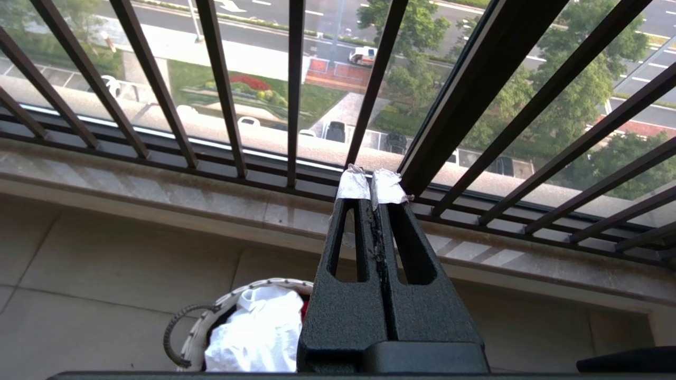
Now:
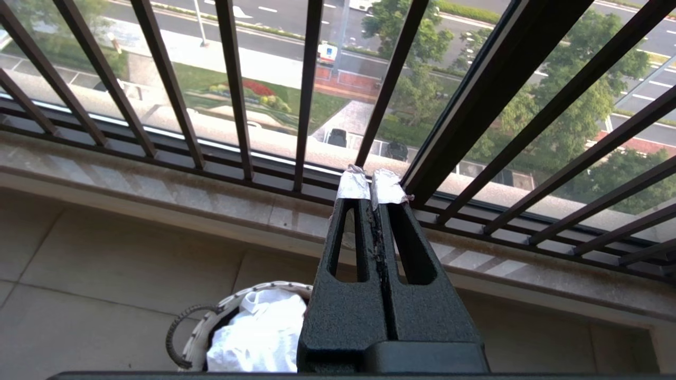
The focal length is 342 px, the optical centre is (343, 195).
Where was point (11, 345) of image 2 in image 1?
[14, 349]
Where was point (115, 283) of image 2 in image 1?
[114, 284]
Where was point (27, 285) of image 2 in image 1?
[26, 289]
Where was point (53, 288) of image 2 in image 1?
[52, 291]
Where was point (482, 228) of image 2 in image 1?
[478, 218]
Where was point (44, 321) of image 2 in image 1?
[45, 324]
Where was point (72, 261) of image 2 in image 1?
[70, 264]
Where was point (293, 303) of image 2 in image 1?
[290, 300]
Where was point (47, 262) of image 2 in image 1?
[45, 265]
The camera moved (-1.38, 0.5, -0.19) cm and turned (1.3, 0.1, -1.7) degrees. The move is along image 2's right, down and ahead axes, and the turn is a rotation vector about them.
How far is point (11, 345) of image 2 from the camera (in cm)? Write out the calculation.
Match in image 1: (14, 349)
Lens distortion: too large to triangulate
Estimated depth ≈ 76.3 cm
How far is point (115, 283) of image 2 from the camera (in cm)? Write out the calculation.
Match in image 1: (114, 284)
Lens distortion: small
Corrected for the turn = (114, 284) rotated by (-1.3, -0.1, 1.7) degrees = (109, 286)
Shift in x = 109 - 115 = -6 px, too small to triangulate
Estimated depth ≈ 83.7 cm
